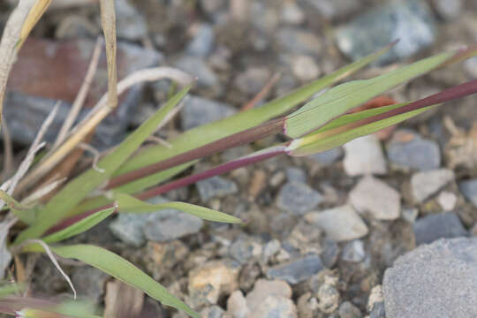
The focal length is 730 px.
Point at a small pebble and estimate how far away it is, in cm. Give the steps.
Pixel: (339, 223)
Edge pixels: (305, 215), (367, 230)
Span in the image = √((367 − 305)² + (230 − 215)²) = 64 px
Physical span ≈ 1.4 cm
Depth = focal length × physical span / span in the image = 730 × 1.4 / 64 = 16.0 cm
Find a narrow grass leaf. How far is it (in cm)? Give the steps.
Pixel: (241, 119)
Edge pixels: (114, 175), (389, 48)
Span in the image = √((389 − 114)² + (175 − 48)²) = 303 px
Physical span ≈ 6.2 cm
Depth = focal length × physical span / span in the image = 730 × 6.2 / 303 = 14.9 cm
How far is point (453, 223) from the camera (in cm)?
15.6
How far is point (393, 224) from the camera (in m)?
0.160
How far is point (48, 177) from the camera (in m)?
0.156
